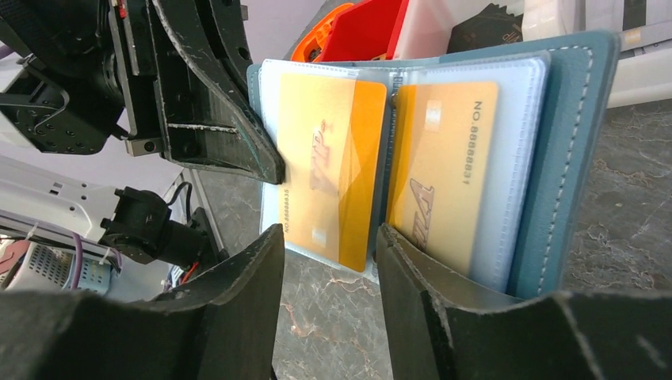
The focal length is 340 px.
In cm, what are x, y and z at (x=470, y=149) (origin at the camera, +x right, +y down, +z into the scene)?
(4.2, -1.3, 10.6)

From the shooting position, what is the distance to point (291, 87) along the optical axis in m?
0.152

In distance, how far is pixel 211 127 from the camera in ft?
0.618

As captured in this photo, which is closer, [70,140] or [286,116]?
[286,116]

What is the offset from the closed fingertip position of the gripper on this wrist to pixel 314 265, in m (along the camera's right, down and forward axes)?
(-0.020, 0.065, 0.228)

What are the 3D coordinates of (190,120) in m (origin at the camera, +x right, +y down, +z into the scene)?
(-0.085, -0.042, 0.202)

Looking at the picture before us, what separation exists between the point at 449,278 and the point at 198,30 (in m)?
0.177

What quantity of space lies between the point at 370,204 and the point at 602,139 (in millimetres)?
207

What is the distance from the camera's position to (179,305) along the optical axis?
0.206ft

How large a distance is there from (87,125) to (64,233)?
24.78 inches

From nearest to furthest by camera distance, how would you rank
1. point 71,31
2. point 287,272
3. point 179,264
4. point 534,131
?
1. point 534,131
2. point 71,31
3. point 287,272
4. point 179,264

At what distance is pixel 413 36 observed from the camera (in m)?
0.326

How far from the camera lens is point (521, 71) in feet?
0.298

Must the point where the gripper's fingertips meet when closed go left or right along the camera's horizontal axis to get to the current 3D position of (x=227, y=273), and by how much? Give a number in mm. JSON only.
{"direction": "left", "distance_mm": 26}

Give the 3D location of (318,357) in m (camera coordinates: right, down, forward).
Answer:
(-0.014, 0.156, 0.319)

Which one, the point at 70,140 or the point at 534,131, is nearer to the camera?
the point at 534,131

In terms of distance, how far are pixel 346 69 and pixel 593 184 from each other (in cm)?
20.4

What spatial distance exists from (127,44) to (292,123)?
0.358ft

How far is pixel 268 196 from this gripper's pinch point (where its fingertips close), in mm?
48

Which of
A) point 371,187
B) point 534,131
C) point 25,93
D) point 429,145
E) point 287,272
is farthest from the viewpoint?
point 287,272

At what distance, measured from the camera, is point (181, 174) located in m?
0.794

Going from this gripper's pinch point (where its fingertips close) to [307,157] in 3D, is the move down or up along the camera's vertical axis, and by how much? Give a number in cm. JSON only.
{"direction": "up", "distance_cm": 3.2}

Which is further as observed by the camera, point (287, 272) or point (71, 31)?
point (287, 272)

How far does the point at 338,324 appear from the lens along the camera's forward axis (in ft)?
1.054

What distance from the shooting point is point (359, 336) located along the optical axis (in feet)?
0.990

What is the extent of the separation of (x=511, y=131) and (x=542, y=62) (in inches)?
0.73

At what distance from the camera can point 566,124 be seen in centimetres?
8.9
